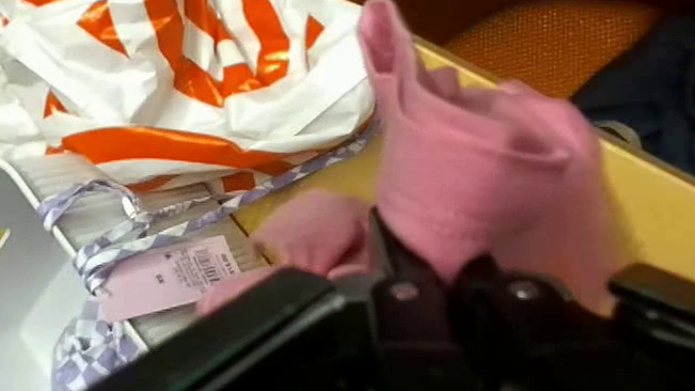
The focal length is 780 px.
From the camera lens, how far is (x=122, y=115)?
47.2 cm

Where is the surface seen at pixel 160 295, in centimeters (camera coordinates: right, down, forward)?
(-10.6, 5.6, 43.7)

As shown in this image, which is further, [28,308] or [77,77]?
[28,308]

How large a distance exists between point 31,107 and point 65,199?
17.3 centimetres

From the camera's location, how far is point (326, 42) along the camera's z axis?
0.466m

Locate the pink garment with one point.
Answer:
[492,180]

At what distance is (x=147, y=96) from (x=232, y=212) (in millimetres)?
106

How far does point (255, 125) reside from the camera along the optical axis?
0.473 meters

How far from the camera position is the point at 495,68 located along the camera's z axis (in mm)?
771

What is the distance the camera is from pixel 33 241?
0.586 m

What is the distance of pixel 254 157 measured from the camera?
1.585 ft

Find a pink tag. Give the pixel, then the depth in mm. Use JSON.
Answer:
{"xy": [168, 279], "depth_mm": 443}

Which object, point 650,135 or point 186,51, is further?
point 650,135

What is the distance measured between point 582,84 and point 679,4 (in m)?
0.109

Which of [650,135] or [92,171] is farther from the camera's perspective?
[650,135]

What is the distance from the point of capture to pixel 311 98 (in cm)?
46.5

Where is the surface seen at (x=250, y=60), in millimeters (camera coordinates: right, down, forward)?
(-62, -86, 495)

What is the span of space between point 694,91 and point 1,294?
59.0 cm

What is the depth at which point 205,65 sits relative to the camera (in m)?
0.498
